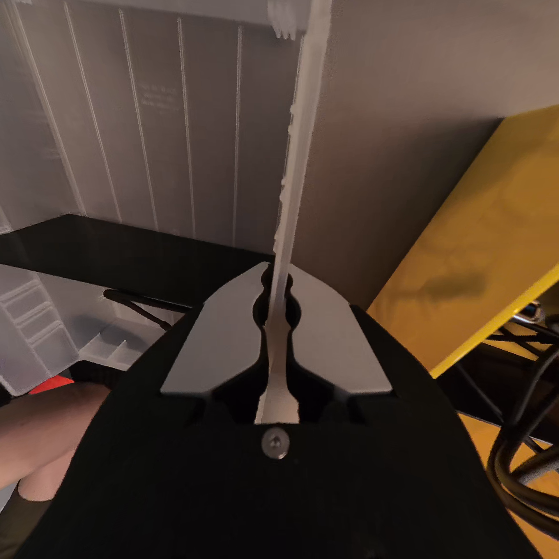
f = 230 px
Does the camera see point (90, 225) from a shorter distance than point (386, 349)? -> no
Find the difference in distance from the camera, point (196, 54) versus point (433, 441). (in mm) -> 82
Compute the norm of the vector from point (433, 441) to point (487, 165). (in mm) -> 136
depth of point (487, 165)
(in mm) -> 120
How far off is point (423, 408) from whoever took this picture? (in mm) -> 60
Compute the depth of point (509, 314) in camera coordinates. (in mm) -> 74
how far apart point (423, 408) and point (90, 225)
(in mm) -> 245
